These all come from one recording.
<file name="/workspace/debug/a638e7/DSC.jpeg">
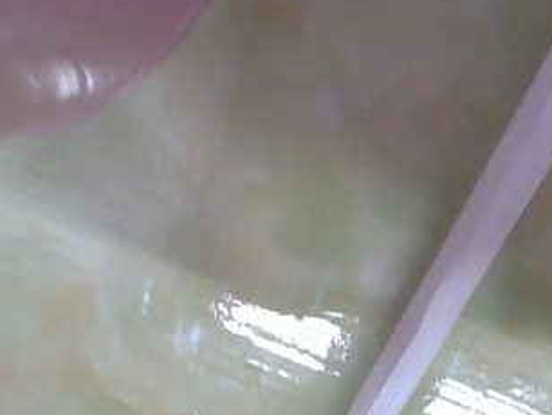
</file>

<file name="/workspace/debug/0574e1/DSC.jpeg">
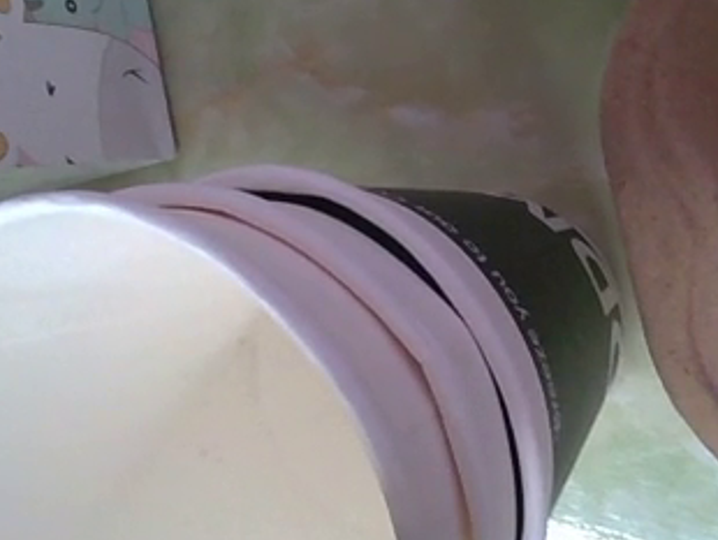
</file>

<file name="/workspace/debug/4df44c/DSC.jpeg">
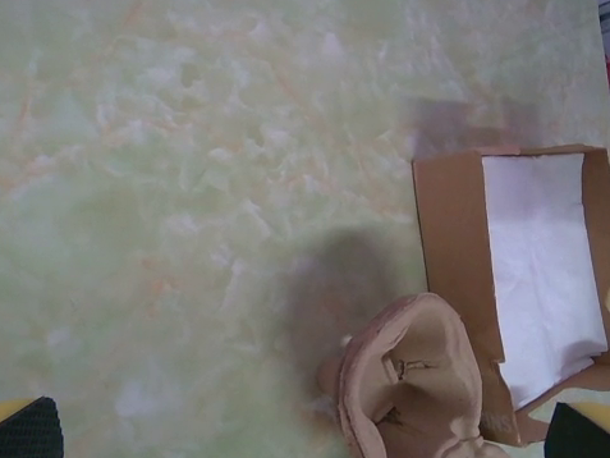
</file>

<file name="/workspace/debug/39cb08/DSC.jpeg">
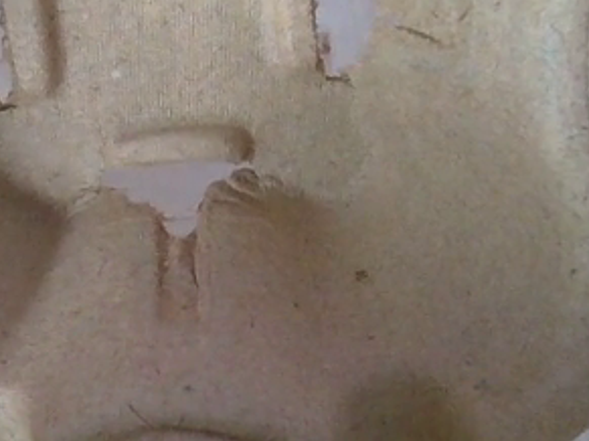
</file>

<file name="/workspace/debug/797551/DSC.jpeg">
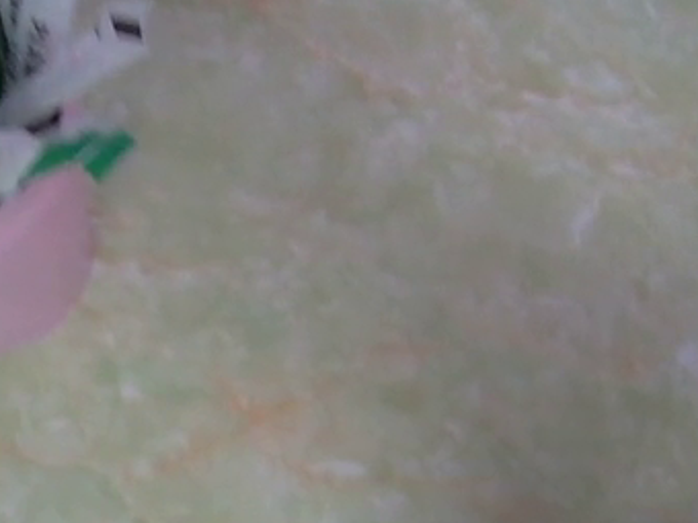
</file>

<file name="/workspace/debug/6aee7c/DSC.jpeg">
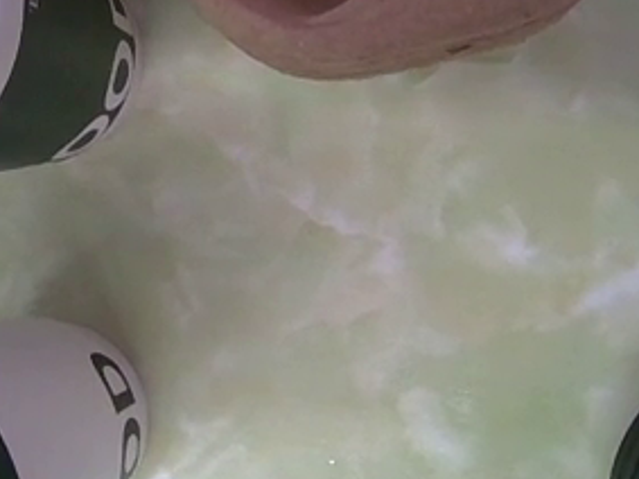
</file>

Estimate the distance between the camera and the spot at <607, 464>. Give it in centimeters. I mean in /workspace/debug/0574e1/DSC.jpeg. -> 22.7
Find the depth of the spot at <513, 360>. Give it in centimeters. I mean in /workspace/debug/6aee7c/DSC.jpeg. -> 25.0
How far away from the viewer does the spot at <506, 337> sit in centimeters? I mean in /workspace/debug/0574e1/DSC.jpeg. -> 12.4
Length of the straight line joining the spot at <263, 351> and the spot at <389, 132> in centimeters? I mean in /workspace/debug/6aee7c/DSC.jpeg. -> 7.5
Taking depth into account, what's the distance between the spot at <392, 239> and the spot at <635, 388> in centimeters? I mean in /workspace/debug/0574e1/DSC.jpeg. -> 12.1
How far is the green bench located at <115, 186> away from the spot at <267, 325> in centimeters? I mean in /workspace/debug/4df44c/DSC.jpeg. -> 11.3
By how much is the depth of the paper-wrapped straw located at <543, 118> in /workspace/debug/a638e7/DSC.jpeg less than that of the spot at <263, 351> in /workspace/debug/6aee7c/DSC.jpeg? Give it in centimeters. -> 16.9
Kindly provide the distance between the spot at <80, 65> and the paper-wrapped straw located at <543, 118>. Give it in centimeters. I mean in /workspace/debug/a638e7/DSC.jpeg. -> 6.8
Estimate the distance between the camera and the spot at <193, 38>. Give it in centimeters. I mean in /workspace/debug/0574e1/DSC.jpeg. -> 27.0
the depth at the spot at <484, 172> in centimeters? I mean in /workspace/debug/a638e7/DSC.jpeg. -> 9.8
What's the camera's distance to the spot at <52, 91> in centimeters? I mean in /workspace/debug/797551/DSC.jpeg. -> 23.9
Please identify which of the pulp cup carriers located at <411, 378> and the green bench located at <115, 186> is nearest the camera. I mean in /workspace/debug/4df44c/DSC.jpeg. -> green bench
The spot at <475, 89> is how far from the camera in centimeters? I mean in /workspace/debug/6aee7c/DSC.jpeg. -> 24.9
